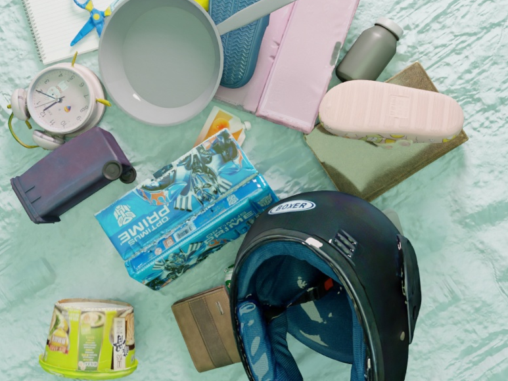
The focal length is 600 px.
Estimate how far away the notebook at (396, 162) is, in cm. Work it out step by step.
Edges: (321, 165), (438, 91)
Physical size ≈ 21.1 cm
Apparent size = √((438 − 321)² + (165 − 91)²) = 138 px
Distance from the camera = focal length × physical size / apparent size = 600 × 21.1 / 138 = 91.7 cm
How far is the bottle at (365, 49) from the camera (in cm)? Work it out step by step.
Edges: (390, 19), (343, 82)
Physical size ≈ 11.7 cm
Apparent size = √((390 − 343)² + (82 − 19)²) = 79 px
Distance from the camera = focal length × physical size / apparent size = 600 × 11.7 / 79 = 88.9 cm
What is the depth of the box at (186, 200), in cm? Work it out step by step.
Edges: (119, 255), (253, 165)
Physical size ≈ 23.9 cm
Apparent size = √((253 − 119)² + (255 − 165)²) = 161 px
Distance from the camera = focal length × physical size / apparent size = 600 × 23.9 / 161 = 89.1 cm
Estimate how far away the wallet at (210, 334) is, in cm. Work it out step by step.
Edges: (197, 293), (223, 366)
Physical size ≈ 12.1 cm
Apparent size = √((223 − 197)² + (366 − 293)²) = 77 px
Distance from the camera = focal length × physical size / apparent size = 600 × 12.1 / 77 = 94.3 cm
